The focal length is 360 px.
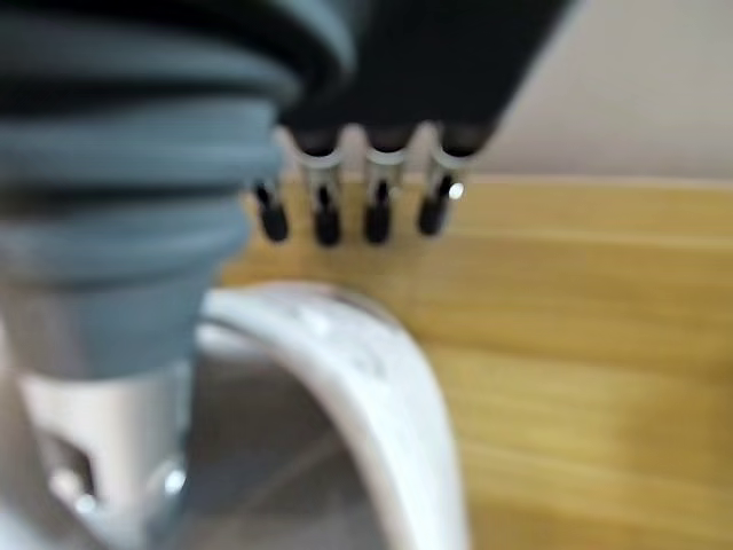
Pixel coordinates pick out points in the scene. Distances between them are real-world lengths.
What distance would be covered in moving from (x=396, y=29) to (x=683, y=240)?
148mm

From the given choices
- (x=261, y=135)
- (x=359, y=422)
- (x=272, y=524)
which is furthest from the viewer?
(x=272, y=524)

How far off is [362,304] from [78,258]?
0.12 meters

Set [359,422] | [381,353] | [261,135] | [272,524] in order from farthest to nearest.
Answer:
[272,524]
[381,353]
[359,422]
[261,135]

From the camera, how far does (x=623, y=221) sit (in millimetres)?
146

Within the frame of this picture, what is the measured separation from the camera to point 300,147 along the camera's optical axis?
0.11 metres

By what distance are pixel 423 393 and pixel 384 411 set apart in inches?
1.60

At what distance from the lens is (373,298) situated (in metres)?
0.17

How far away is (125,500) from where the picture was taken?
0.286 ft

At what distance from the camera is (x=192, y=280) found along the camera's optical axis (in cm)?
6.4

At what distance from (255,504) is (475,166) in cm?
19.7

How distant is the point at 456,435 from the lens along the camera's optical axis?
0.15 meters

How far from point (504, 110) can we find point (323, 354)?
7.2 centimetres

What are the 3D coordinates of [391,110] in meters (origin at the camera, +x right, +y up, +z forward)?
(0.009, 0.040, 0.080)

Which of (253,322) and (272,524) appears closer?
(253,322)

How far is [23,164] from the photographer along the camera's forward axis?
4.4 cm

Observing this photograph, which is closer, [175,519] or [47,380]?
[47,380]

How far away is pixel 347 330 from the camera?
0.11 m

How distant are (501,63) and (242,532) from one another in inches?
6.35

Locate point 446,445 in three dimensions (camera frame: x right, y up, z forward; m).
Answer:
(0.033, -0.053, 0.126)

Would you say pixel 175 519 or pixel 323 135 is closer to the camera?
pixel 323 135

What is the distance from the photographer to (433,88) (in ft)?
0.25

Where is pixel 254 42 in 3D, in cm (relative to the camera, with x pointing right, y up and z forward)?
(-1.3, 3.4, 4.9)
